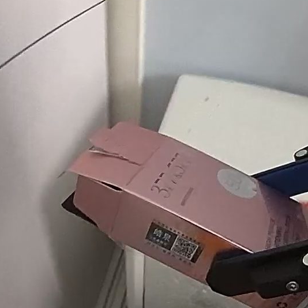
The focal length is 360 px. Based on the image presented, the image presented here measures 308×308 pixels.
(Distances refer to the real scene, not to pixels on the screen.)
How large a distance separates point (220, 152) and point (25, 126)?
8.86 inches

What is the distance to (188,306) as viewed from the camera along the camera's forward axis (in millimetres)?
420

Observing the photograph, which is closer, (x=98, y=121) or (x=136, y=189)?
(x=136, y=189)

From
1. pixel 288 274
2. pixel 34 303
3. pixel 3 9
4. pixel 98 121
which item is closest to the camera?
pixel 288 274

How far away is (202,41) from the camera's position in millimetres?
565

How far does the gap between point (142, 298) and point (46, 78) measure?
292 millimetres

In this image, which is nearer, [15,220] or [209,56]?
[15,220]

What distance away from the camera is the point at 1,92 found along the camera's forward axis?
0.944 feet

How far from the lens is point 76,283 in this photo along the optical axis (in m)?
0.542

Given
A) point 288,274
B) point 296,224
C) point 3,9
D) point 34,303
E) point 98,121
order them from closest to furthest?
1. point 288,274
2. point 296,224
3. point 3,9
4. point 34,303
5. point 98,121

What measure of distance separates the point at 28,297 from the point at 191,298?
20.2 cm

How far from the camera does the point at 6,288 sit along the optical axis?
331mm

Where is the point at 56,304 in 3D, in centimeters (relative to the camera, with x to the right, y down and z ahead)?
(-14.3, 21.3, 46.8)

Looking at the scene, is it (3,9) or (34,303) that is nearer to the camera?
(3,9)

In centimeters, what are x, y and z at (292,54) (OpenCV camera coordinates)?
(22.2, -17.3, 54.1)

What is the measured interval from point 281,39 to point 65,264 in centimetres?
48.5

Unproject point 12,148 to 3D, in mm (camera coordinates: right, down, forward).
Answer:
(-134, -10, 323)

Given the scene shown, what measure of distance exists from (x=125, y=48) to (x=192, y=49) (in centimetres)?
10.9

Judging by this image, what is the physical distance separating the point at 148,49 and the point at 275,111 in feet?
0.763

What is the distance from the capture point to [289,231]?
0.525ft

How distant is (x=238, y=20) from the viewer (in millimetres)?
533

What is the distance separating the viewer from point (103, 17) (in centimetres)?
50.4

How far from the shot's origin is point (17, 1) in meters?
0.282
